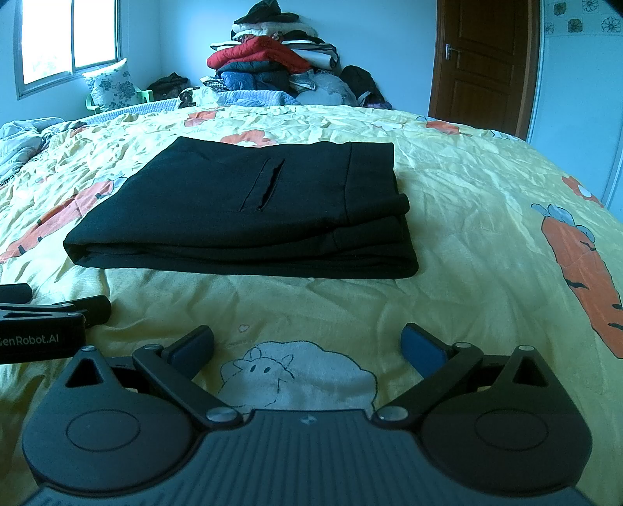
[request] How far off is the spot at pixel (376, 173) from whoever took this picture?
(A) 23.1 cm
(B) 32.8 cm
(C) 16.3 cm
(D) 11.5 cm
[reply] (A) 23.1 cm
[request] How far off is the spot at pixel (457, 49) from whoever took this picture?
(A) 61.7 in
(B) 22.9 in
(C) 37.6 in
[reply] (A) 61.7 in
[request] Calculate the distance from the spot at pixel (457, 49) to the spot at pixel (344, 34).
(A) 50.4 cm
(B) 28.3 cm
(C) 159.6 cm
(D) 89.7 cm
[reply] (D) 89.7 cm
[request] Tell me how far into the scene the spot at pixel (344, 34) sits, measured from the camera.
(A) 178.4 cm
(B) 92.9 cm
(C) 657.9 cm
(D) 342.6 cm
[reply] (A) 178.4 cm
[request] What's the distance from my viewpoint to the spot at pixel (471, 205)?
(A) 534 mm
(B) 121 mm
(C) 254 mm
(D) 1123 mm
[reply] (C) 254 mm
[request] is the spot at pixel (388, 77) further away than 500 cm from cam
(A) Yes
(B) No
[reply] (B) No
